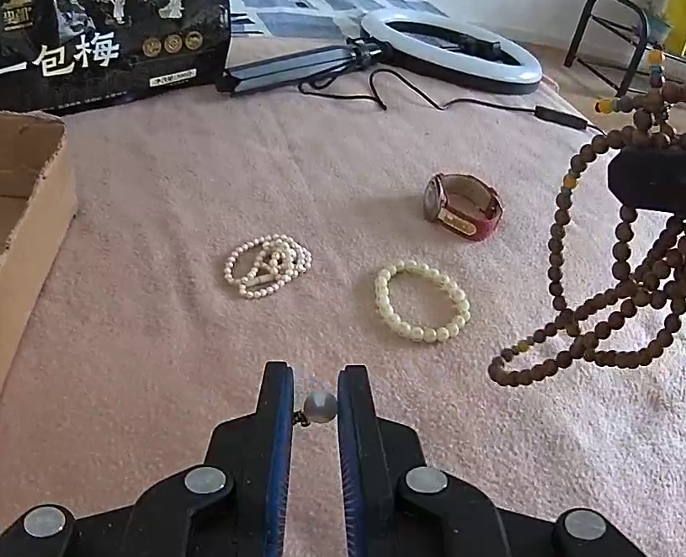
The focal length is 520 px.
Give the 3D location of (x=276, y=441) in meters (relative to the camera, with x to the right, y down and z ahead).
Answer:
(-0.012, 0.030, 0.092)

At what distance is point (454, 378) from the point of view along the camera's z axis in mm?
269

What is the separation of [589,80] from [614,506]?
6.510 ft

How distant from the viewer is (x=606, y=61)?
1.99 metres

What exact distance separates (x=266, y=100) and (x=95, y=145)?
0.16 metres

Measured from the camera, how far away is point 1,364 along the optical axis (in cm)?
19.7

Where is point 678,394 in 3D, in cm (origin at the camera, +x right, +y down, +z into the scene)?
(22.6, 8.0, 28.9)

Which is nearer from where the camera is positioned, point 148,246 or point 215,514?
point 215,514

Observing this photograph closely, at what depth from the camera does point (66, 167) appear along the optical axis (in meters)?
0.26

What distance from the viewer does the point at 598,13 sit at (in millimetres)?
1764

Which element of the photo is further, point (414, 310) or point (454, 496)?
point (414, 310)

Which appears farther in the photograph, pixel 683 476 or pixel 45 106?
pixel 45 106

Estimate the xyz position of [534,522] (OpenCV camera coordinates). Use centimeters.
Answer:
(3.2, 4.0, 7.5)

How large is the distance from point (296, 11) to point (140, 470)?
2.299 ft

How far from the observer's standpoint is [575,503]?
22.5 centimetres

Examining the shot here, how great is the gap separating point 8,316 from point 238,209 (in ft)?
0.55

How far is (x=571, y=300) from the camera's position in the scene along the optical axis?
13.06 inches

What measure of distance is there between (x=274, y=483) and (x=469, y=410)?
19.3 cm

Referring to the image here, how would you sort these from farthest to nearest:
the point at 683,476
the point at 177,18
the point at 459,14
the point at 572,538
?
the point at 459,14 → the point at 177,18 → the point at 683,476 → the point at 572,538

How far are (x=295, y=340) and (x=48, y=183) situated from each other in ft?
0.50

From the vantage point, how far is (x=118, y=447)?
0.20 m

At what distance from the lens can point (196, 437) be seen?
216 mm

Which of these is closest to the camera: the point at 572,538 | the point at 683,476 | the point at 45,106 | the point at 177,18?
the point at 572,538
